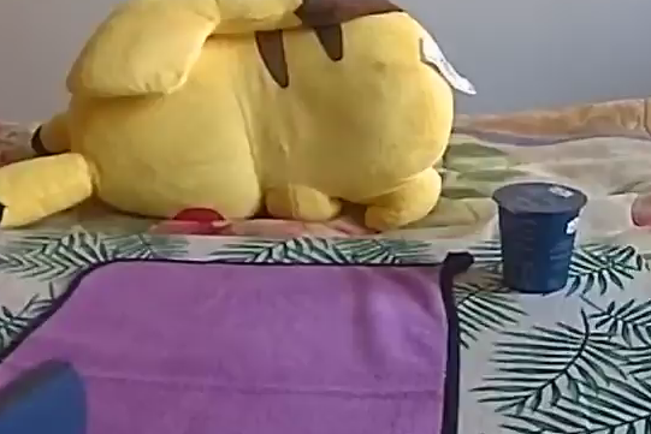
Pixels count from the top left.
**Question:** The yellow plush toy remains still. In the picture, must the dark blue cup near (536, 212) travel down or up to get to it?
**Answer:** up

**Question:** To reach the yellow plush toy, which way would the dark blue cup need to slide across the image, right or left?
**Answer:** left

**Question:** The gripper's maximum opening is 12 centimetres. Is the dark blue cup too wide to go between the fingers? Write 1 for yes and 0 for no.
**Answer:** 0

